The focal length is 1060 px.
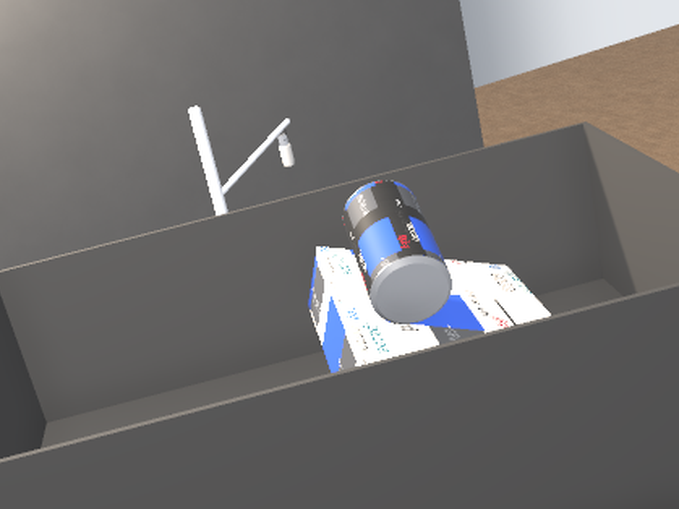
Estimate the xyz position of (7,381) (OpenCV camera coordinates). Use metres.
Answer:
(-0.304, 0.116, 0.960)

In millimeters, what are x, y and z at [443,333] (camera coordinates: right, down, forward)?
(82, 62, 846)

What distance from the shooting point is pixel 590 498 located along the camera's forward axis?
718 mm

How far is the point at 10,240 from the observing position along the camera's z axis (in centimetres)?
142.8

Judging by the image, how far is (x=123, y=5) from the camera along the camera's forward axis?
55.27 inches

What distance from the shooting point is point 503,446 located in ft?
2.28

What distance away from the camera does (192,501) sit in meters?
0.67

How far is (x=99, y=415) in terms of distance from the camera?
105.8cm

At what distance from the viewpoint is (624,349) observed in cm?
68.5

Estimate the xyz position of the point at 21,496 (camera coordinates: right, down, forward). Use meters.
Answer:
(-0.199, 0.151, 0.655)

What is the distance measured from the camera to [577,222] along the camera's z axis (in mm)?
1085

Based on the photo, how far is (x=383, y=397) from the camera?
67.0 centimetres
